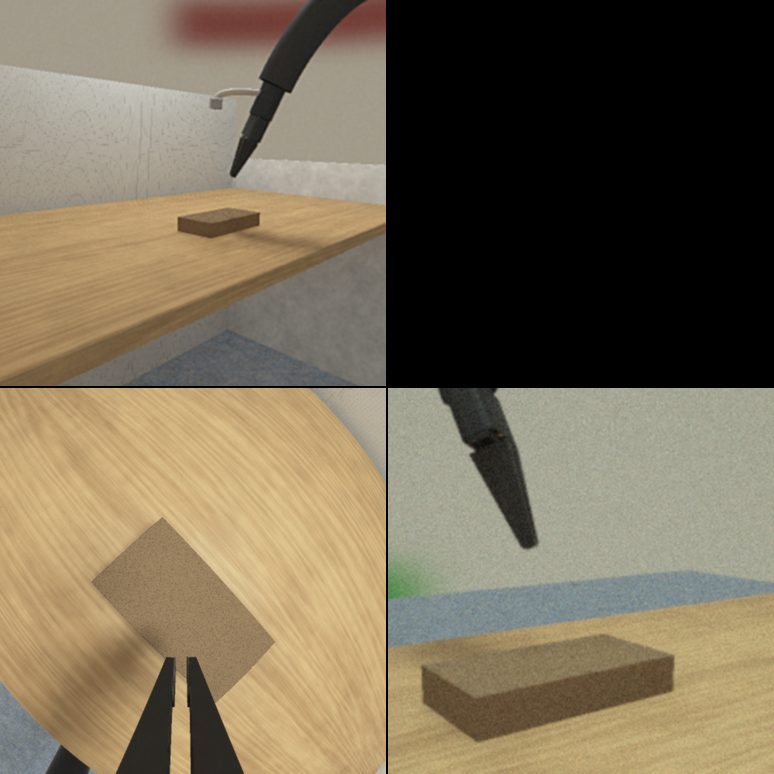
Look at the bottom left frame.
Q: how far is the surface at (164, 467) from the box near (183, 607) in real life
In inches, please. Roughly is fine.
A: It comes to 7in.
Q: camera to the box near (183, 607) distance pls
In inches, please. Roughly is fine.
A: Estimated at 9in.
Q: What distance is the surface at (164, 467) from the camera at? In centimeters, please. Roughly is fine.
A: The surface at (164, 467) sits about 27cm away.
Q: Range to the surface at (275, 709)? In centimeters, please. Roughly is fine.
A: Close to 29cm.
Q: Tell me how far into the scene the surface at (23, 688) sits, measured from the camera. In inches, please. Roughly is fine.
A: 9in from the camera.
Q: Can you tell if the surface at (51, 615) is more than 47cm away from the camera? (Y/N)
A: N
